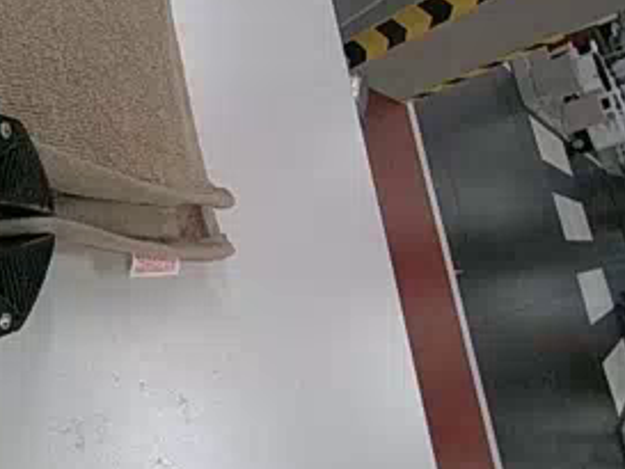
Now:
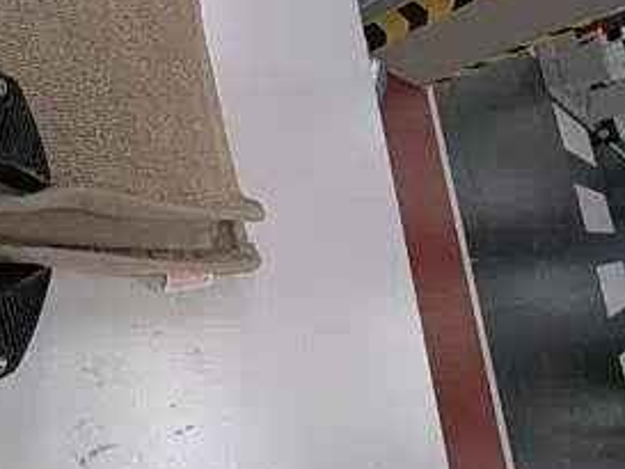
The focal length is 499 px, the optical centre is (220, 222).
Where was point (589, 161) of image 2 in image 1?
[565, 170]
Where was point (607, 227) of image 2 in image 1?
[586, 235]
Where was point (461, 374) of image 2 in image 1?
[449, 386]
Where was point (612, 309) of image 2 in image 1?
[593, 316]
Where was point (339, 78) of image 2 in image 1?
[323, 107]
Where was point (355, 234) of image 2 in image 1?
[343, 265]
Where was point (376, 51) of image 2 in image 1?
[356, 68]
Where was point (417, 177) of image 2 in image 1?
[400, 191]
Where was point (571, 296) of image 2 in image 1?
[553, 303]
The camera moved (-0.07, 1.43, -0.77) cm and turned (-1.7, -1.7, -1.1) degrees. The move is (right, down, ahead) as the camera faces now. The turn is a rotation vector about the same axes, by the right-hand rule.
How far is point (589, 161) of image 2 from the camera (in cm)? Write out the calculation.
In image 1: (565, 170)
Lens distortion: small
With the camera's turn undone = (565, 170) rotated by (1.7, 1.7, 1.1) degrees = (590, 161)
Parallax in x = 590 − 589 = 1 px, too small to triangulate
Depth by eye ≈ 647.2 cm
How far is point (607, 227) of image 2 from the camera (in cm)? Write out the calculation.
In image 1: (586, 235)
Lens distortion: small
With the camera's turn undone = (586, 235) rotated by (1.7, 1.7, 1.1) degrees = (609, 228)
Parallax in x = 609 − 607 = 2 px, too small to triangulate
Depth by eye ≈ 633.4 cm
